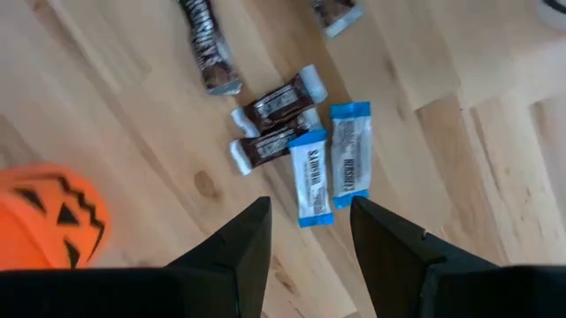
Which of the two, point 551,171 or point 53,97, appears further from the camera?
point 551,171

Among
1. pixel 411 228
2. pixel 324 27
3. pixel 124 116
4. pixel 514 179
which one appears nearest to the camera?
pixel 411 228

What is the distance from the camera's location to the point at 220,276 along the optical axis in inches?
1.94

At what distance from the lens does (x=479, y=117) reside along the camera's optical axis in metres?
0.252

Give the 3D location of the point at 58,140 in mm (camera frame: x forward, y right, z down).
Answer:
(253, -204, -17)

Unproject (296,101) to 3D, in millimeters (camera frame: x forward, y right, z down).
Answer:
(231, 7, -48)

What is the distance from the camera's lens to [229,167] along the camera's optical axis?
0.262 meters

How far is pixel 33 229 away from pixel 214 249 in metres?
0.191

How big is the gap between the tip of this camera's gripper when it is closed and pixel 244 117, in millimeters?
149

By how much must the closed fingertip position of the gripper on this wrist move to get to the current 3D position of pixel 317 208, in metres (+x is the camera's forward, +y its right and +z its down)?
(0.152, 0.016, 0.025)

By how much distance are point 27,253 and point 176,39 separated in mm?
180

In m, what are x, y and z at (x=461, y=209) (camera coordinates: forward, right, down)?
(0.278, 0.169, 0.049)

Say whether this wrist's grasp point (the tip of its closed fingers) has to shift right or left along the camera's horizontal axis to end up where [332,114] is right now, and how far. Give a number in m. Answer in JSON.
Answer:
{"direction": "right", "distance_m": 0.026}

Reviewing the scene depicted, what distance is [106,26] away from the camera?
227 mm

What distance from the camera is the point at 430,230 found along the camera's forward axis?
0.284 m

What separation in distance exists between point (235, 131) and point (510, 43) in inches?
9.51

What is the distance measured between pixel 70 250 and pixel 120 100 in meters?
0.125

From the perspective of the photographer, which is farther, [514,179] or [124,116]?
[514,179]

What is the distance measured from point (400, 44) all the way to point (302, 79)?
86mm

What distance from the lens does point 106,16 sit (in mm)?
225

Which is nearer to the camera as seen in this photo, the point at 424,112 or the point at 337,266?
the point at 424,112

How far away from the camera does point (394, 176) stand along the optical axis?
0.267 m

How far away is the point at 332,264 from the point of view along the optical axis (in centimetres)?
29.3

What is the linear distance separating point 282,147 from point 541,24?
23.3 centimetres

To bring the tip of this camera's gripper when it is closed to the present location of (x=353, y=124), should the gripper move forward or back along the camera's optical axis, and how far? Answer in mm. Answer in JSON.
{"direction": "forward", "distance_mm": 121}

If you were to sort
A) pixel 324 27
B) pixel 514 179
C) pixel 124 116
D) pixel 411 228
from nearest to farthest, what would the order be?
pixel 411 228 < pixel 324 27 < pixel 124 116 < pixel 514 179

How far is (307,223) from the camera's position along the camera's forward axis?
0.876 ft
